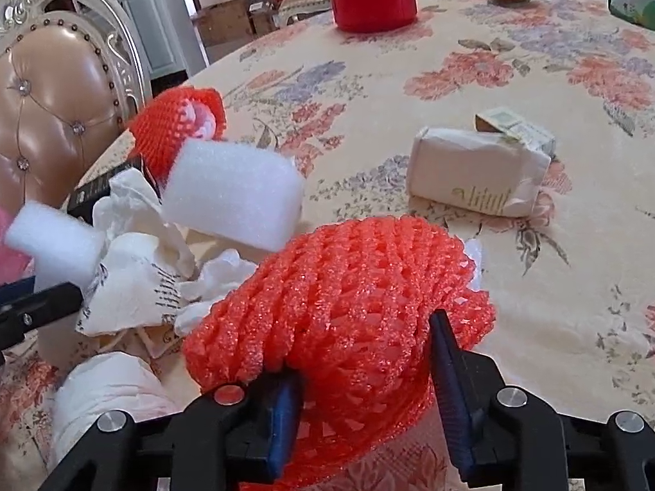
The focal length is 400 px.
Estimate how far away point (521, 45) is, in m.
0.467
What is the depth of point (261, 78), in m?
0.491
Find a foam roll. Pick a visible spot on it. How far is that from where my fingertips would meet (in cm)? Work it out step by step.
Where the fingertips would meet: pixel (372, 334), depth ≈ 12.9 cm
Foam roll: pixel (239, 193), depth ≈ 20.4 cm
Ahead = object depth - fingertip depth = 20.4 - 12.9 = 7.5 cm
Right of the fingertips ≈ -7.0 cm
Down from the fingertips ≈ -5.4 cm
Straight-line distance = √(ahead² + right² + down²) = √(7.5² + (-7.0)² + (-5.4)²) = 11.6 cm
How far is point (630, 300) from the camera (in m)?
0.189
